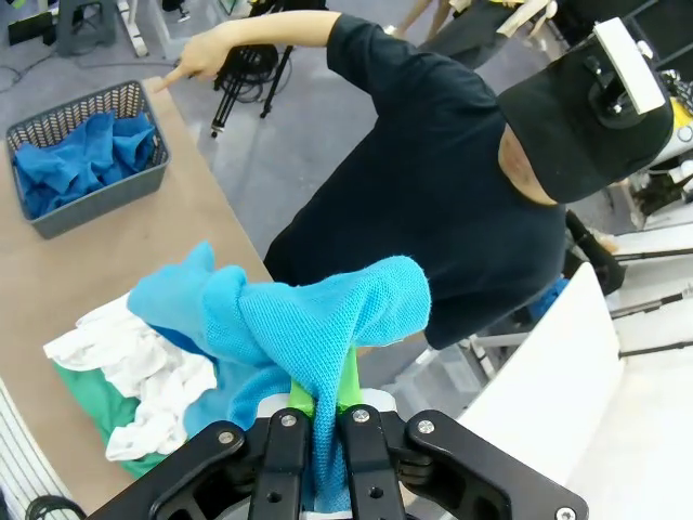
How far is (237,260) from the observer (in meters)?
0.795

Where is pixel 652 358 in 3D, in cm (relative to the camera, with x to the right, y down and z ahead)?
(209.9, 58.8, 207.5)

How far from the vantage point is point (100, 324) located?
59.4cm

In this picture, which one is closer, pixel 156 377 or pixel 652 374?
pixel 156 377

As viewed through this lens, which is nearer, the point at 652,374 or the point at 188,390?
the point at 188,390

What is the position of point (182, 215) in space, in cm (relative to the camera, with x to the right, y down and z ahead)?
(-33.7, -11.8, 76.0)

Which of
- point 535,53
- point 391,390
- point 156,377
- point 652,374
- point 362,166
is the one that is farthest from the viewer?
point 535,53

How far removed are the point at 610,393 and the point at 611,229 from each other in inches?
128.02

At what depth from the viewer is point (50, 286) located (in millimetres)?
597

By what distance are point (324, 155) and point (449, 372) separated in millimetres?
1361

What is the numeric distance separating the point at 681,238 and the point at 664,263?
0.405m

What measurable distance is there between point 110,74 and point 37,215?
148.0 centimetres

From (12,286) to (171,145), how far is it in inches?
17.88

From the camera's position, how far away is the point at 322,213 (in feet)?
2.734

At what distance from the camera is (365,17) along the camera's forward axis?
2.557 metres

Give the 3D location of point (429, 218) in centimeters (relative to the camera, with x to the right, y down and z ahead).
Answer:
(14.0, -9.1, 65.4)

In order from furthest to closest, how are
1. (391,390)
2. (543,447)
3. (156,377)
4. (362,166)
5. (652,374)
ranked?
(652,374)
(391,390)
(543,447)
(362,166)
(156,377)

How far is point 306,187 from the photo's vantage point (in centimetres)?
195.8

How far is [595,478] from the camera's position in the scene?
5.000 ft

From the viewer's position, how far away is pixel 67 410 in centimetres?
56.1

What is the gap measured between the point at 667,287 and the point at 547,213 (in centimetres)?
327.0

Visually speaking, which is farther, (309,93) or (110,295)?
(309,93)

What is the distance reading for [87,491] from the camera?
0.533 m
